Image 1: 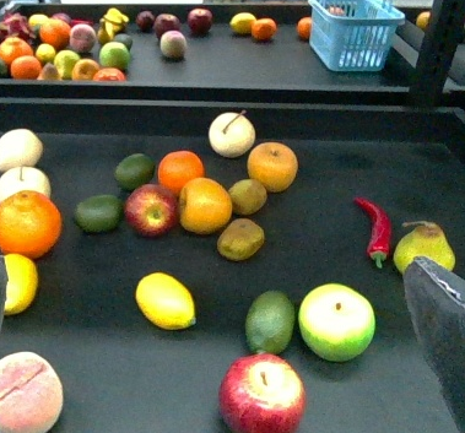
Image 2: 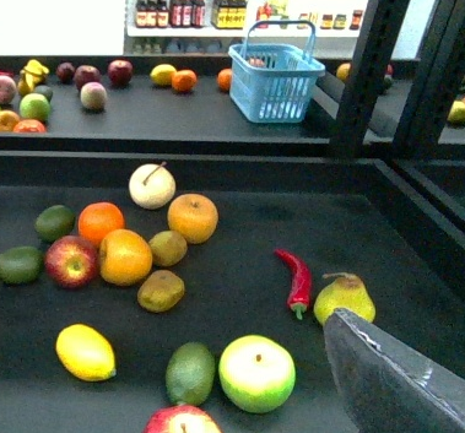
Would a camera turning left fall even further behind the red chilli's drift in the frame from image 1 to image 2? no
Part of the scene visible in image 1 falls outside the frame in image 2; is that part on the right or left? left
